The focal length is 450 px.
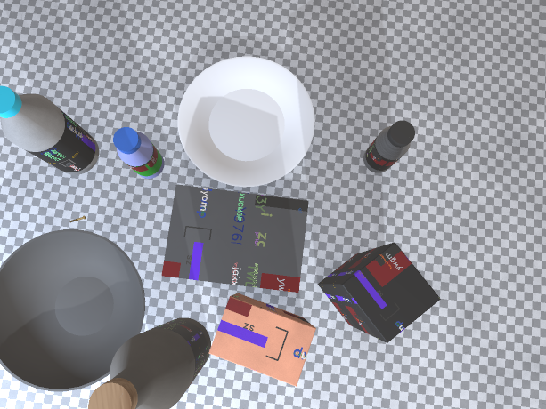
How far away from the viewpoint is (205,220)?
62.4cm

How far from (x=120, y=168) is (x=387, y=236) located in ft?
1.293

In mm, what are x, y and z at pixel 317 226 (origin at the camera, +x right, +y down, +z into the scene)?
(63, 31, 646)

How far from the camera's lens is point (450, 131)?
675mm

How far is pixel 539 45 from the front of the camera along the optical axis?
702 millimetres

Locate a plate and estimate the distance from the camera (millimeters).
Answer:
[246, 121], 666 millimeters

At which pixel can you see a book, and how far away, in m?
(236,238), 0.620 m

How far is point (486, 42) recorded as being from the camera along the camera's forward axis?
27.61 inches

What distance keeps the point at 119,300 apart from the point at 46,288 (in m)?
0.100

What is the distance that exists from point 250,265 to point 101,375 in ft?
0.747

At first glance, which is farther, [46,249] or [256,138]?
[256,138]

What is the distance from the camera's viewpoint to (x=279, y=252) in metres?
0.619

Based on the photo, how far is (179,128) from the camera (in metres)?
0.643

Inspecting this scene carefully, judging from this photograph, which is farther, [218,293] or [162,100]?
[162,100]

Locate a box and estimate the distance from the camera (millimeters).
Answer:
[379,292], 440 millimeters

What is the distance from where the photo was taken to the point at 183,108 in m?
0.649

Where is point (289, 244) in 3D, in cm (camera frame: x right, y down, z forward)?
(2.2, 5.5, 62.1)

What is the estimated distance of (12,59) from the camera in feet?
2.224

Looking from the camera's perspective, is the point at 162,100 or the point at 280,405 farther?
the point at 162,100

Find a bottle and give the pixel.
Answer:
(44, 130)

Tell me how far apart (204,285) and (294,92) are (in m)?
0.305
